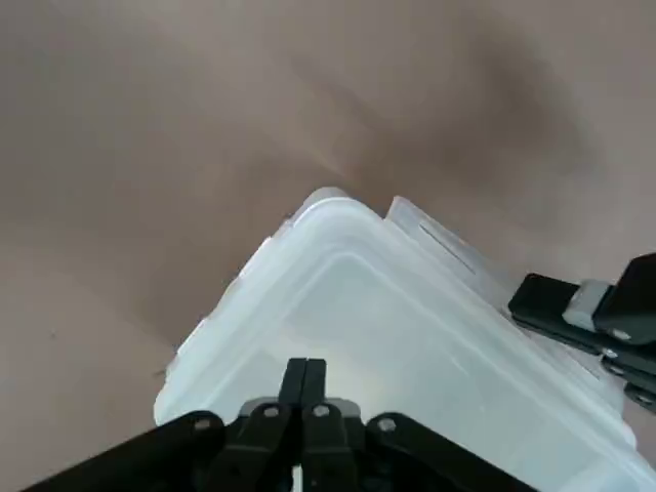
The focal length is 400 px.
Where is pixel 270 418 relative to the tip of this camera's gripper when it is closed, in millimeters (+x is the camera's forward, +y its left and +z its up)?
(-50, 8, 6)

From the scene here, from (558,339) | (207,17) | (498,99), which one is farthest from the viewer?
(498,99)

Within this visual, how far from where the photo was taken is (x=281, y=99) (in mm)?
257

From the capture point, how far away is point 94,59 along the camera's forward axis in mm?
246

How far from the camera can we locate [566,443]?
0.234 metres

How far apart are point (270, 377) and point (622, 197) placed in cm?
28.3

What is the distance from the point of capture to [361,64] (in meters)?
0.253

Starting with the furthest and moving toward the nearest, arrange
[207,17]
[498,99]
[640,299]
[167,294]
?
[167,294] → [498,99] → [207,17] → [640,299]

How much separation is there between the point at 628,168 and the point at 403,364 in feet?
0.700

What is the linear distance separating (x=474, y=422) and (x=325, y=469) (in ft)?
0.845

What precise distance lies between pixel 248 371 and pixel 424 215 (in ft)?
0.531

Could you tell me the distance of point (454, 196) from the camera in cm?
28.0

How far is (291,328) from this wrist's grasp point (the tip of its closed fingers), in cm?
12.0

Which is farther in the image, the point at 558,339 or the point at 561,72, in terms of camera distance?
the point at 561,72

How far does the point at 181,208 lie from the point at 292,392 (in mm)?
191

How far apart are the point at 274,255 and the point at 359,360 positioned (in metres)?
0.161

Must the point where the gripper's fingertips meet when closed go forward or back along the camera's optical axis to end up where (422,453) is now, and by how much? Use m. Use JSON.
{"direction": "back", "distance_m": 0.066}

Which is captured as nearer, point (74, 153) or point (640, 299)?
point (640, 299)

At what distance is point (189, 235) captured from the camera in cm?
28.0

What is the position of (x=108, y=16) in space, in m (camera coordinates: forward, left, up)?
(0.240, 0.135, 0.143)

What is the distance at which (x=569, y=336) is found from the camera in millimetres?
179

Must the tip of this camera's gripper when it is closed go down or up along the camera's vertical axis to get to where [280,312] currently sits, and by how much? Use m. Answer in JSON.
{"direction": "up", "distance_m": 0.026}

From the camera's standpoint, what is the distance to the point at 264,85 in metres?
0.254

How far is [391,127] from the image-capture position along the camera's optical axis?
265mm

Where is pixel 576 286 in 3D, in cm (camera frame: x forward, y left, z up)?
(18.5, -11.6, -1.6)

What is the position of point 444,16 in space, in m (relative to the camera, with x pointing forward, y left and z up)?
(0.247, -0.072, 0.147)

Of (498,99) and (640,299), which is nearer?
(640,299)
